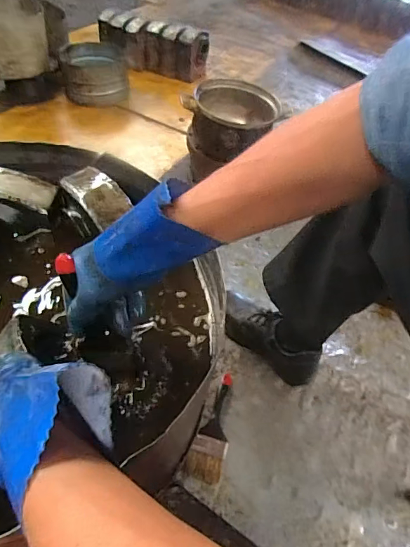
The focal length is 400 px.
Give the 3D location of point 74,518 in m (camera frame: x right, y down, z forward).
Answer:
(-0.067, 0.126, 0.208)

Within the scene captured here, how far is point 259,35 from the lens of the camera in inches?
98.27

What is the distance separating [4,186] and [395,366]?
87.9cm

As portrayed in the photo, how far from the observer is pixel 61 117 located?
5.269 ft

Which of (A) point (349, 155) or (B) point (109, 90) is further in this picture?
(B) point (109, 90)

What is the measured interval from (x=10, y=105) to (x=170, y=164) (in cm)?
78.4

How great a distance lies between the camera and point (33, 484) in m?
0.231

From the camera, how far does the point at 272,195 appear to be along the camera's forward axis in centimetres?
35.7

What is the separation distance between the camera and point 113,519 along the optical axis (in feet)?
0.671

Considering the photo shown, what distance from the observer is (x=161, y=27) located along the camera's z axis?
183.3cm

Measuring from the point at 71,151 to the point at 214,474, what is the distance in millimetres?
612

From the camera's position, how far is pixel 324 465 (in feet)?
2.487

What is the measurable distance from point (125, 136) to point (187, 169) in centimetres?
35.9

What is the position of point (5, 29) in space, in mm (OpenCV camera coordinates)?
(-694, -848, 1403)

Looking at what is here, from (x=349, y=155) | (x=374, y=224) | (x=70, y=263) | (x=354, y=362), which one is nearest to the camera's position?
(x=349, y=155)

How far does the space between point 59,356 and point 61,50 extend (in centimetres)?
157.6

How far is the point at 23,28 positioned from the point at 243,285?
122.2cm

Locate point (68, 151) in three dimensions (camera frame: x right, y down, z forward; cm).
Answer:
(-22.9, -20.4, 67.7)

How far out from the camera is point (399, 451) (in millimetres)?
804

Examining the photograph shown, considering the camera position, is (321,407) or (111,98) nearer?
(321,407)

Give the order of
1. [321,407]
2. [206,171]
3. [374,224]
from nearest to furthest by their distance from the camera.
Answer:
[374,224]
[321,407]
[206,171]

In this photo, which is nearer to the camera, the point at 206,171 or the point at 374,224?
the point at 374,224

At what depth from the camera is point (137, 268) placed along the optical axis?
40.3cm
